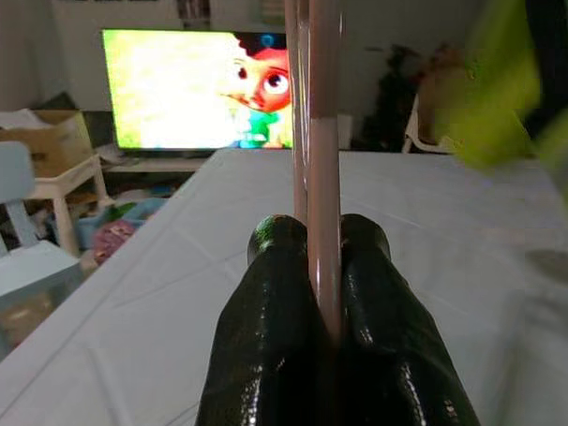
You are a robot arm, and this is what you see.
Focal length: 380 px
The distance between the lens and point (215, 167) is 66 cm.
Depth comparison of point (37, 348) and point (282, 282): the farther is point (37, 348).
From the viewpoint of this photo, point (477, 372) is 23 cm away.
In terms of distance to the camera, between point (333, 343) and point (527, 421) the larger belongs to point (527, 421).
The depth of point (557, 364) is 24 cm.
Point (37, 348) lies at a distance from point (215, 167) of about 45 cm.
